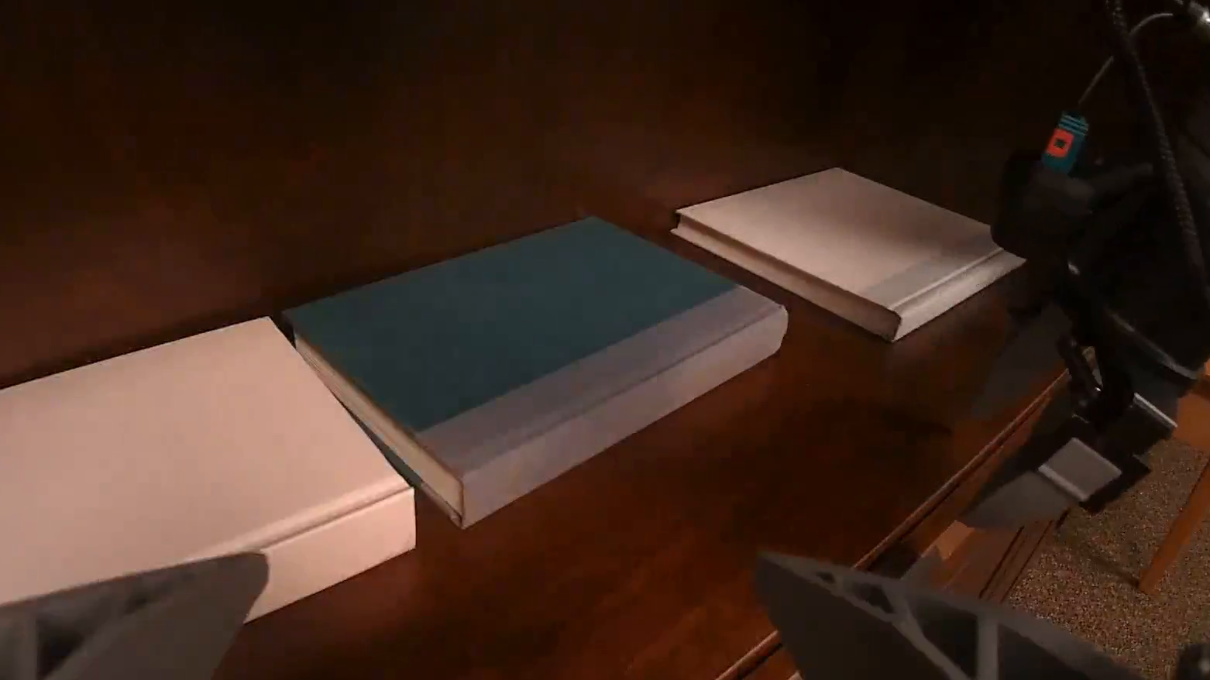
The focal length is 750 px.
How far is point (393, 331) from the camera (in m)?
0.392
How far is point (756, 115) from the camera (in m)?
0.597
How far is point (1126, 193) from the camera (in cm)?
25.8
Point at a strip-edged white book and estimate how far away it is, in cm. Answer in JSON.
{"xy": [848, 247], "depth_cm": 54.5}
